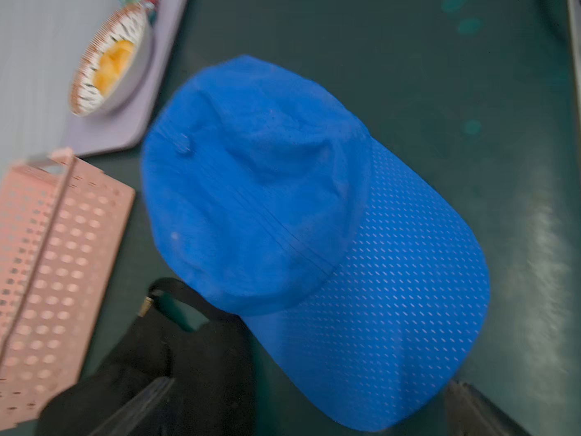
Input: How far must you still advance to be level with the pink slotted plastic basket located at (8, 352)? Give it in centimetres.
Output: 13.6 centimetres
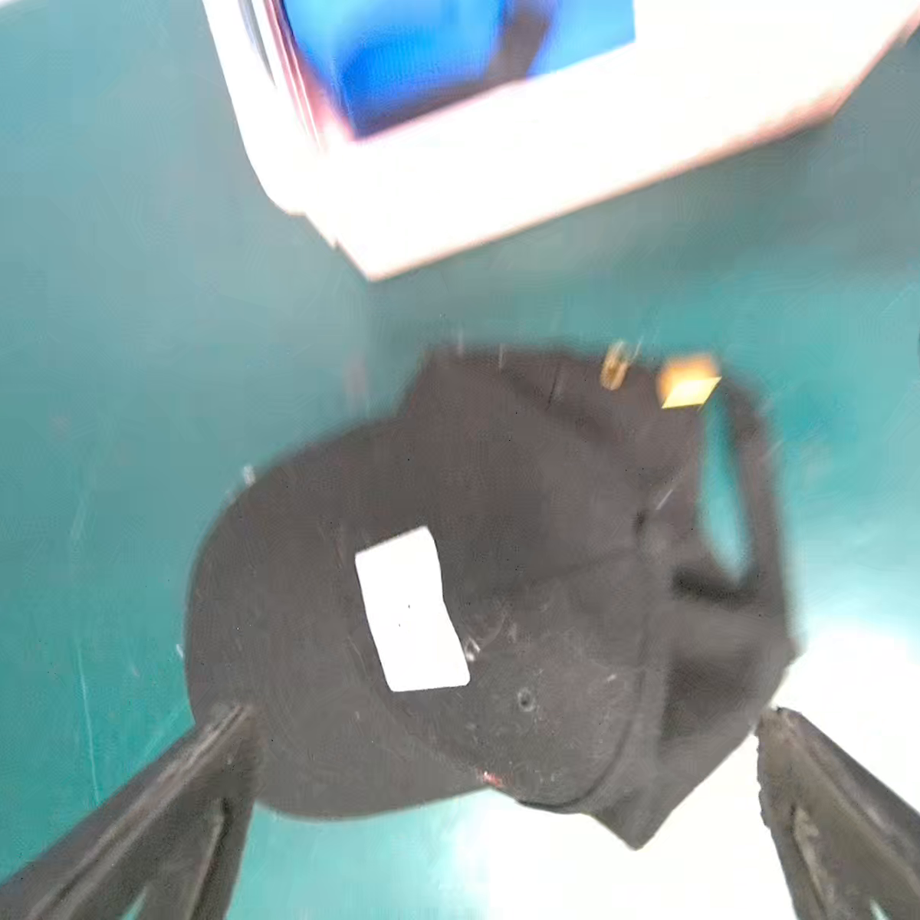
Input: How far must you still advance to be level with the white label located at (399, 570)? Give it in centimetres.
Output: 9.0 centimetres
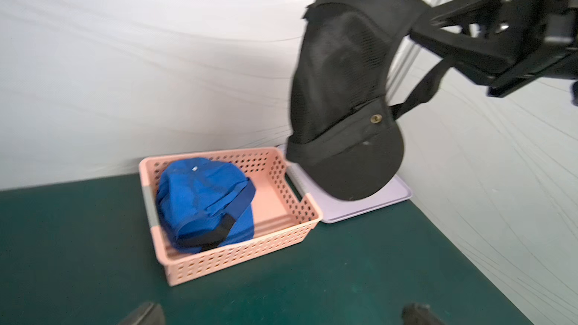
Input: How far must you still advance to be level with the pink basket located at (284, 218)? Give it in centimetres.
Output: 38.2 centimetres
